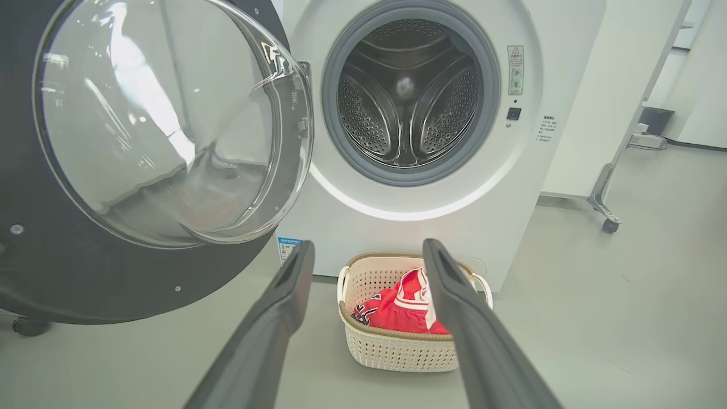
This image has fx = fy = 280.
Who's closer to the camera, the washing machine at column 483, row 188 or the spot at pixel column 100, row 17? The spot at pixel column 100, row 17 is closer.
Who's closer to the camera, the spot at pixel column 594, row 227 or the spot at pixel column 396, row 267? The spot at pixel column 396, row 267 is closer.
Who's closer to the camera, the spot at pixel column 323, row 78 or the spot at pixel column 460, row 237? The spot at pixel column 323, row 78 is closer.
